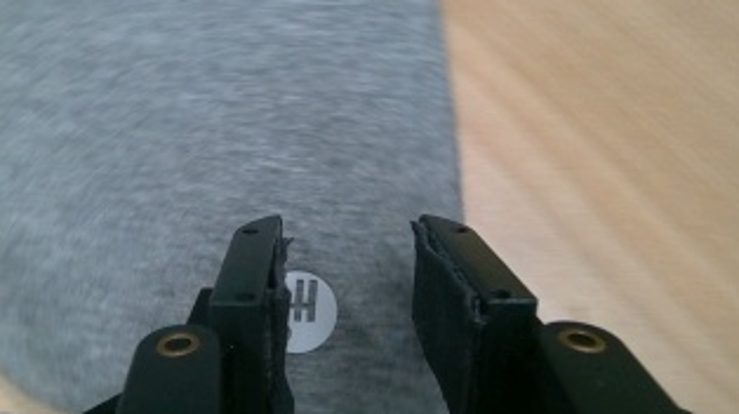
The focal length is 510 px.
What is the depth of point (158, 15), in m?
0.14
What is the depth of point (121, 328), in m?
0.12
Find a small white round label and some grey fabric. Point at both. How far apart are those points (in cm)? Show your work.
Small white round label: pixel (314, 299), depth: about 12.0 cm
Grey fabric: pixel (88, 99), depth: about 13.5 cm
Gap in the image plane: about 7.8 cm
Depth gap = 13.5 - 12.0 = 1.5 cm
Straight-line distance = sqrt(gap in the image plane^2 + depth gap^2) = sqrt(7.8^2 + 1.5^2) = 7.9 cm
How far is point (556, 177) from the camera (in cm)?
12.6
